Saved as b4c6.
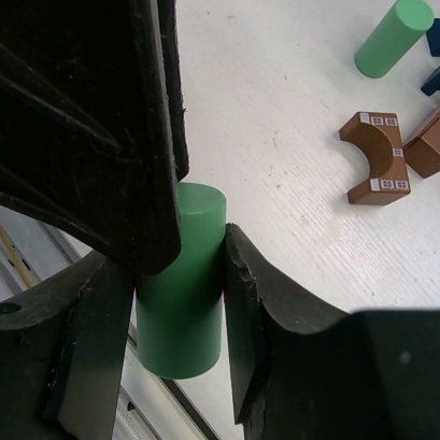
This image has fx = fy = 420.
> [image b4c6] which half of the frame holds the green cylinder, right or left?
right
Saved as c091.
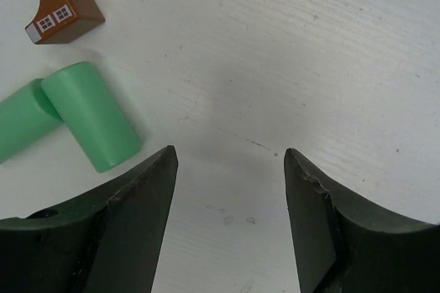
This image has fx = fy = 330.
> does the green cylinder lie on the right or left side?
left
